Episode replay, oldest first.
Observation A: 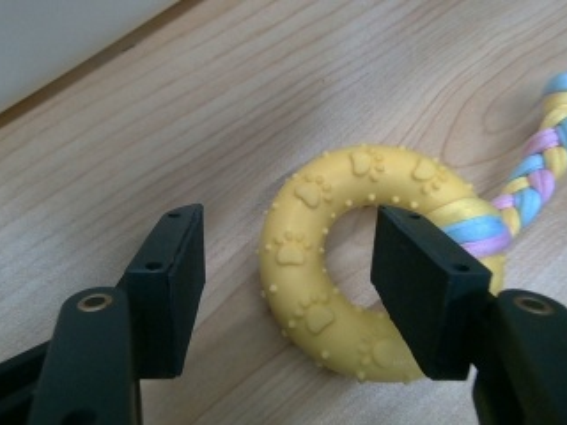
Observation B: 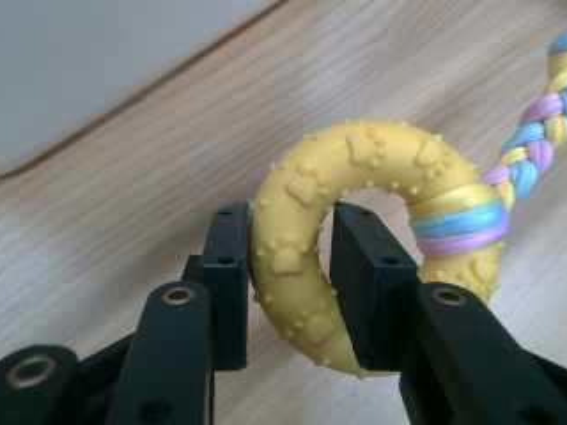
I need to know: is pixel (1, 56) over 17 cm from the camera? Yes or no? no
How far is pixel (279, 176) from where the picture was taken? around 9.6 cm
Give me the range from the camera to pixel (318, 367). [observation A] around 11.8 cm
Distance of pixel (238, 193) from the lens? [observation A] around 13.0 cm
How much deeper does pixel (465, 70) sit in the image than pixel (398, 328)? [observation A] around 6.9 cm
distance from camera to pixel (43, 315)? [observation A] around 11.2 cm
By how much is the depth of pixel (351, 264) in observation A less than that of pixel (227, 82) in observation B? 6.4 cm
